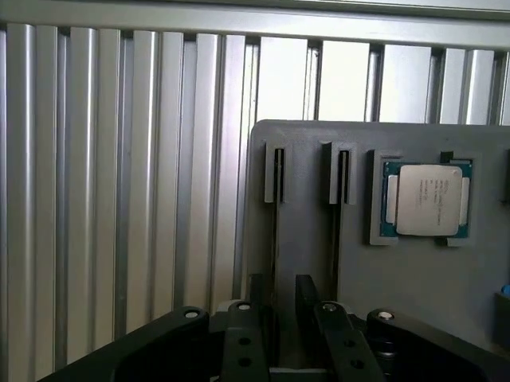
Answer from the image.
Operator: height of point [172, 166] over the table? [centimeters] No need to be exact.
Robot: It's 0 cm up.
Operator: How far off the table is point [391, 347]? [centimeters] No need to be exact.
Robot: Its height is 11 cm.
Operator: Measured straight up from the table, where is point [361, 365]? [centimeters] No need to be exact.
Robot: It's 13 cm up.
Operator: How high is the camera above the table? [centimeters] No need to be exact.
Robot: It's 20 cm up.
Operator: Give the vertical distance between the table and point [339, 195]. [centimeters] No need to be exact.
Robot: Its height is 3 cm.
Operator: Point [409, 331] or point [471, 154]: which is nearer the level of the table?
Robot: Point [471, 154] is lower.
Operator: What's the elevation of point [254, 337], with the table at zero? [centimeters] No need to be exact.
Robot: Its height is 12 cm.
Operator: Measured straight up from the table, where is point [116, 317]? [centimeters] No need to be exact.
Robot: Its height is 0 cm.
